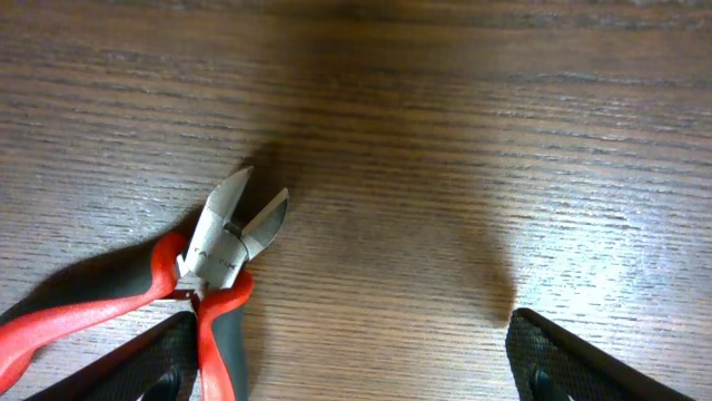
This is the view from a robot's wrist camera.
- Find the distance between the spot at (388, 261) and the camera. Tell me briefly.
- About 9.3 centimetres.
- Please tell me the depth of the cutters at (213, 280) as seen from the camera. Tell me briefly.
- The camera is 8.9 centimetres from the cutters at (213, 280).
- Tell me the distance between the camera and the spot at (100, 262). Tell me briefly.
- 9.6 centimetres from the camera.
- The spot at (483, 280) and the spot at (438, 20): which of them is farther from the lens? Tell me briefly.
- The spot at (483, 280) is more distant.
